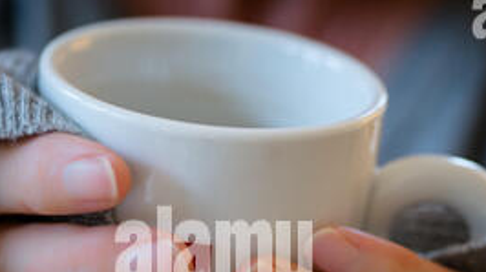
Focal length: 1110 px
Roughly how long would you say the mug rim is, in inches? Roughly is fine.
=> 3
